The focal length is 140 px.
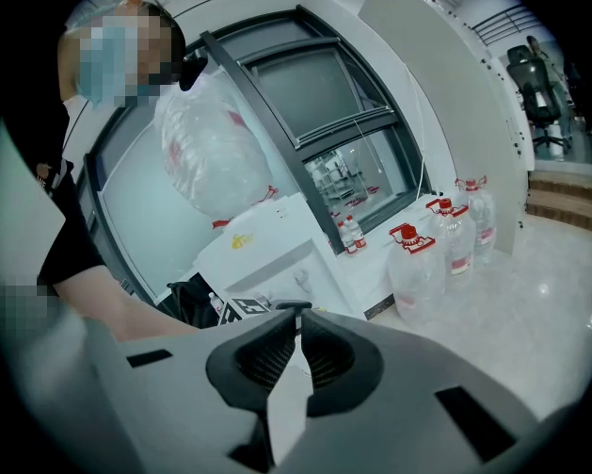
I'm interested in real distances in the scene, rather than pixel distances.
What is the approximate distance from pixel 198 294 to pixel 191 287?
0.066m

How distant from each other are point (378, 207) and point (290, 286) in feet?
3.662

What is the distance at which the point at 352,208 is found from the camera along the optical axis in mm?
1464

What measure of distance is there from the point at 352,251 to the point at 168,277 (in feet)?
4.959

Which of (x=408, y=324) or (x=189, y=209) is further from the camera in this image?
(x=189, y=209)

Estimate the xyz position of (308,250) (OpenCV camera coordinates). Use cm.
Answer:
(2.9, 3.2, 33.7)

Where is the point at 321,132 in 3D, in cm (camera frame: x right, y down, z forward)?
(15.8, -65.8, 76.5)

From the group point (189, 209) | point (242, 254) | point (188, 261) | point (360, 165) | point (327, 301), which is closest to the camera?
point (242, 254)

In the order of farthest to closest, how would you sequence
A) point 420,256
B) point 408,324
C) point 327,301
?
point 408,324 → point 420,256 → point 327,301

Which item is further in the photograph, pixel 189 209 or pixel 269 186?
pixel 189 209

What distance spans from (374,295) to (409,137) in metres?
1.220

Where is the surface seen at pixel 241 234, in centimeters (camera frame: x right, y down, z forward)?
(-11.6, -0.6, 29.2)

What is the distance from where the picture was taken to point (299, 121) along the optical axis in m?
0.828

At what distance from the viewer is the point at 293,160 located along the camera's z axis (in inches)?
31.51

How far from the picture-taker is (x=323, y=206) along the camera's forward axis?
0.891 metres

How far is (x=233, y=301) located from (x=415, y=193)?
145.9 centimetres

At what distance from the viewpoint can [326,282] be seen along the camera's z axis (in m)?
0.363

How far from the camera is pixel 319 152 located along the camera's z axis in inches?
31.97

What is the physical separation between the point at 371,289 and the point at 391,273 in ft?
0.523

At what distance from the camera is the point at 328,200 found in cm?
141.0

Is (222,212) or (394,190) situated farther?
(394,190)

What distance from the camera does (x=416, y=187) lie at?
40.30 inches

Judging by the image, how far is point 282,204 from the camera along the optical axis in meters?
0.287
